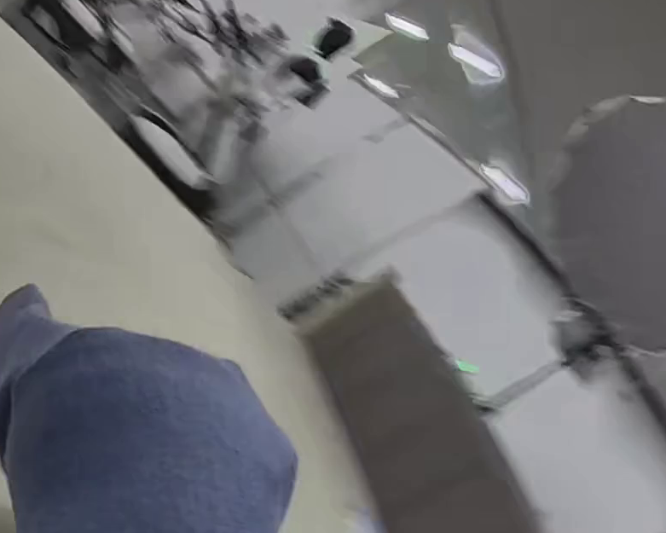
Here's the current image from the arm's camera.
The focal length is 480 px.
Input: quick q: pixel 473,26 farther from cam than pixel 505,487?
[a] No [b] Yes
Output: [b]
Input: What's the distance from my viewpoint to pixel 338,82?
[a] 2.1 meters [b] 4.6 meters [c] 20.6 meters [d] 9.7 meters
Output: [b]
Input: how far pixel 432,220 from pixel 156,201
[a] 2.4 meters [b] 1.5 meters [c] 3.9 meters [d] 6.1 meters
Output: [a]
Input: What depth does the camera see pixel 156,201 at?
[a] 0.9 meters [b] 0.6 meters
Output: [a]
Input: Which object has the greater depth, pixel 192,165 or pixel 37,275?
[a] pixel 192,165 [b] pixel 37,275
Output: [a]
